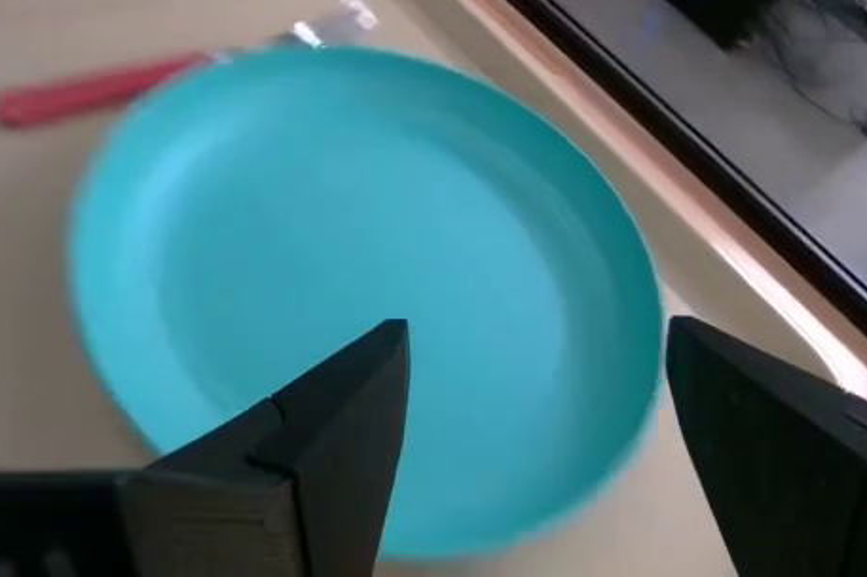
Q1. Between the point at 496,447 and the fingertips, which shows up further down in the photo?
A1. the point at 496,447

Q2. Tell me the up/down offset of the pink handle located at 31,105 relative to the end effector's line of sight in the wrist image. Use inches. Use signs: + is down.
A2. -0.7

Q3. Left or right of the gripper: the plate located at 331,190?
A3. left

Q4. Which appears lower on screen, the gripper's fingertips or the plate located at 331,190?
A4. the gripper's fingertips

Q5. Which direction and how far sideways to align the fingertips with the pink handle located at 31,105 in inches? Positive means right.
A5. -8.2

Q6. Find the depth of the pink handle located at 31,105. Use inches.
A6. 10.4

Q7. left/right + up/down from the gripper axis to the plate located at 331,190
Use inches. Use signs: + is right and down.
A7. [-3.4, 1.1]

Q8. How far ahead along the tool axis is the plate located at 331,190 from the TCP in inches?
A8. 7.5

